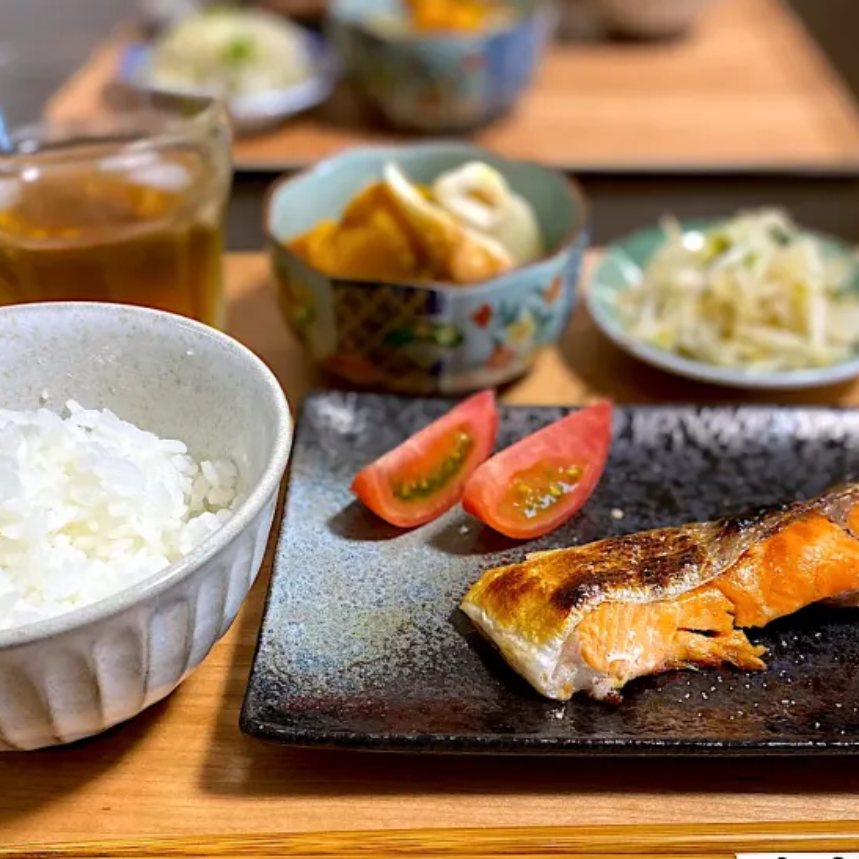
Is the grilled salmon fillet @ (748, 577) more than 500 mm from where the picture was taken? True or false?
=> False
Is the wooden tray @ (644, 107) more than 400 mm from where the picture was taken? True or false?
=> True
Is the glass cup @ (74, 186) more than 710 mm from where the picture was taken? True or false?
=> False
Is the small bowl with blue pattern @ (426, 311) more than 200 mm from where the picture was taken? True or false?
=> True
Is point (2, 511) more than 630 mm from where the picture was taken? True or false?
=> False
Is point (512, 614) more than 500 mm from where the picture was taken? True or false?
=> False
